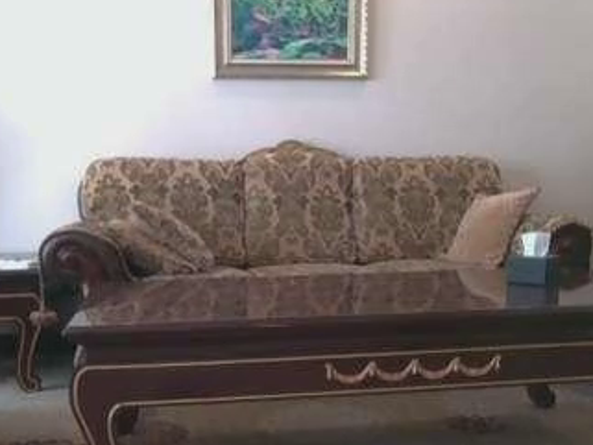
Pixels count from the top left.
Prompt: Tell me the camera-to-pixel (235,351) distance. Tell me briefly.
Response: Depth: 1.63 meters.

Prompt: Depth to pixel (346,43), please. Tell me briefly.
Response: I'd estimate 3.68 meters.

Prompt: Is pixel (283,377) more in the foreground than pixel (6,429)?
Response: Yes

